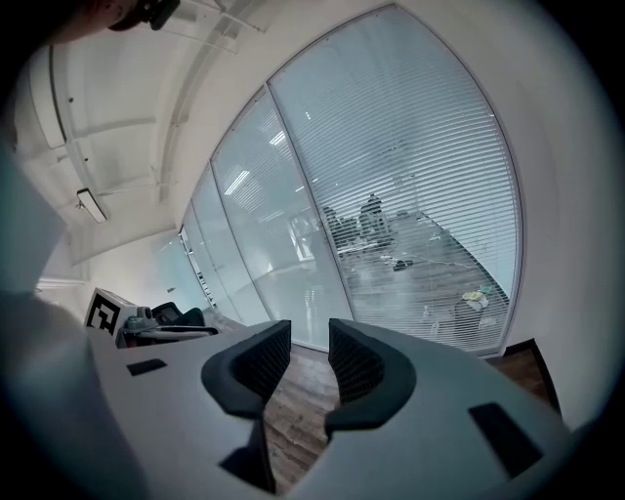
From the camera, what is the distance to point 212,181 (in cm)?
150.0

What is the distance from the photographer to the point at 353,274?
36.76 inches

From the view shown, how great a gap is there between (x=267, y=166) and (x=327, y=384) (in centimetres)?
181.1

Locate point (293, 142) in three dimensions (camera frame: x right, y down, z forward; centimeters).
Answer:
(-11.9, -69.2, 84.7)

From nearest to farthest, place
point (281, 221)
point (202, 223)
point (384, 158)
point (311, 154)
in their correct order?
point (384, 158) → point (311, 154) → point (281, 221) → point (202, 223)

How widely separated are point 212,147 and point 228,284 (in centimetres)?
191.8

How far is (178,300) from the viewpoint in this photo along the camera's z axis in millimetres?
2834

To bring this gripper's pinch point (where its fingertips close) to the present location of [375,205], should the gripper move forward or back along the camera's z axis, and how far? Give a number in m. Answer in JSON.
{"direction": "forward", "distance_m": 0.629}

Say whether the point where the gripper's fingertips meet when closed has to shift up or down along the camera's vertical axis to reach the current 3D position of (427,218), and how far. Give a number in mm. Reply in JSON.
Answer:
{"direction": "up", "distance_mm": 196}

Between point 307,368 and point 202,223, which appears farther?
point 202,223

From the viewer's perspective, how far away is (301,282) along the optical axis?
118.8cm

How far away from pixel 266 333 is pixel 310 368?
60.91 inches

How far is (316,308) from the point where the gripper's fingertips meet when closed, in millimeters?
1181

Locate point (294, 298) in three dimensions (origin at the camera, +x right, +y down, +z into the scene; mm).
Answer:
(-158, 470, 1306)

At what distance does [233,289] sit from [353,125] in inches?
93.17

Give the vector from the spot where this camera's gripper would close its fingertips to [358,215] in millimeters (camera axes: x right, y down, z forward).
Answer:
(274, -234, 696)

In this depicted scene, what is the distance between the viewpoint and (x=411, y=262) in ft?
2.345

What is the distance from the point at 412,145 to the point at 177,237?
15.994ft

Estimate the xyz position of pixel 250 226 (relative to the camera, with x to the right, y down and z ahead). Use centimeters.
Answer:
(-57.7, -20.0, 132.5)

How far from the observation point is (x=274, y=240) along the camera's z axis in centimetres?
120.2

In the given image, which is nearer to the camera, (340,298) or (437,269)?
(437,269)

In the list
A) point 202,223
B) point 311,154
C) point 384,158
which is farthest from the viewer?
point 202,223

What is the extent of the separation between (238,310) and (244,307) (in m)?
0.329

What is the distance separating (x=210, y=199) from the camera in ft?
5.400

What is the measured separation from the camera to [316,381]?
1017 mm

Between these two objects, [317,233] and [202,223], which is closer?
[317,233]

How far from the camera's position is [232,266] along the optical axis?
1800 mm
